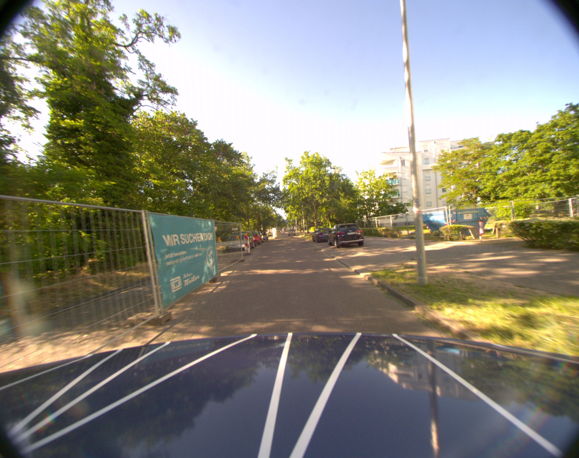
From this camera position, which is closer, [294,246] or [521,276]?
[521,276]

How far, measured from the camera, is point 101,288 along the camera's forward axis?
6469 millimetres

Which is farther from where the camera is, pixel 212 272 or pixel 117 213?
pixel 117 213

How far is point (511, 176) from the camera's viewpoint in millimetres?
21147

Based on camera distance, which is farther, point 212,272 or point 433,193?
point 433,193

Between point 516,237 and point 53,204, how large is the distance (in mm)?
15372

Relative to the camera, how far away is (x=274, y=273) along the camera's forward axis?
7.74 meters

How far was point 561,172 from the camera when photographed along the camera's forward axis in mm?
16756

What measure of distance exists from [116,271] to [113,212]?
2584mm

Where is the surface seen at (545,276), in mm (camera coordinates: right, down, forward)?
(6041, 1072, 4823)

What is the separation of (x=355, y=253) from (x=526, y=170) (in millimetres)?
22084

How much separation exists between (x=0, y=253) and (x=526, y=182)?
3493 centimetres

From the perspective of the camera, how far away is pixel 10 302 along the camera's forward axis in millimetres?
5241

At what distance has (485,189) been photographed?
2324cm

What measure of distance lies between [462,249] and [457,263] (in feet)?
9.40

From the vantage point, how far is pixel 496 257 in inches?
283

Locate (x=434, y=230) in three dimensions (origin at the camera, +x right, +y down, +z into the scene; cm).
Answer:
(1006, -9, 1422)

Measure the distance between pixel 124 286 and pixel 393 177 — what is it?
48711 mm

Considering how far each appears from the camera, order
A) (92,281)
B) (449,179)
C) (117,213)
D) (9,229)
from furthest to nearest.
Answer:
(449,179) → (117,213) → (92,281) → (9,229)

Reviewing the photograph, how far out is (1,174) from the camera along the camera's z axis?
4551 mm

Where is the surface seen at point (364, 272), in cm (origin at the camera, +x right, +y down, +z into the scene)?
(259, 143, 713)

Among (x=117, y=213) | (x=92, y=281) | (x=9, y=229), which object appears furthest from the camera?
(x=117, y=213)

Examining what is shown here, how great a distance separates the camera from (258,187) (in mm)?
30451
